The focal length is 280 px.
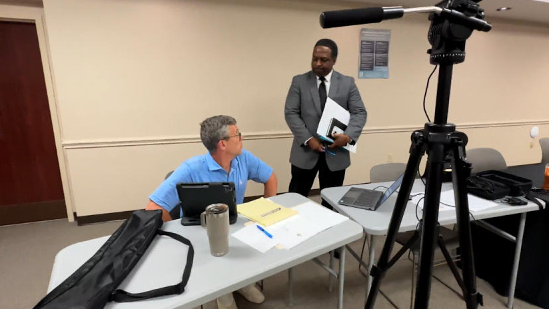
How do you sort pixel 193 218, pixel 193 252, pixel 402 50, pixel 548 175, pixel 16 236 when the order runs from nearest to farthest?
1. pixel 193 252
2. pixel 193 218
3. pixel 548 175
4. pixel 16 236
5. pixel 402 50

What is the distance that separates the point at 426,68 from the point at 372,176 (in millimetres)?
2463

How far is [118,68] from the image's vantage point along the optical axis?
2693 mm

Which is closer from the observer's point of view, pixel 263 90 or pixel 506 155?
pixel 263 90

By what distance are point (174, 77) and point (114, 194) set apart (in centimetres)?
133

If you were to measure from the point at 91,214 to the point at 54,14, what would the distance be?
1866 mm

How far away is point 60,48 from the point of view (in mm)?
2519

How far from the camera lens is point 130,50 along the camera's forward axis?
106 inches

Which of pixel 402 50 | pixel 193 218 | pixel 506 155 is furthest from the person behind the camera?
pixel 506 155

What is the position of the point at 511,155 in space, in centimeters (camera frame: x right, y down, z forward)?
(384, 2, 445)

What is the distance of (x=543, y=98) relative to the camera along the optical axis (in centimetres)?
443

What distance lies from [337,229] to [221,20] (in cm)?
251

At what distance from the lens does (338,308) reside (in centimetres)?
142

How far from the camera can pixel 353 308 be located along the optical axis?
1.76 m

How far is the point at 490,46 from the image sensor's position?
393 centimetres

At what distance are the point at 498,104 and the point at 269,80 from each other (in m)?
3.64

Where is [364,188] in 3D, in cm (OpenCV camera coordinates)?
(56, 21, 172)

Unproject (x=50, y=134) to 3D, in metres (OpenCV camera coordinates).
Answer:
(-2.23, -0.20, 2.87)

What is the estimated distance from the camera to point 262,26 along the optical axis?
2978 millimetres

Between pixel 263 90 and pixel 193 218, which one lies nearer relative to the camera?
pixel 193 218

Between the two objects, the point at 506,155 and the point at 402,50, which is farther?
the point at 506,155

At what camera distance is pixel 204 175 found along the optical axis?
147 centimetres

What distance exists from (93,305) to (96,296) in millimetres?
32
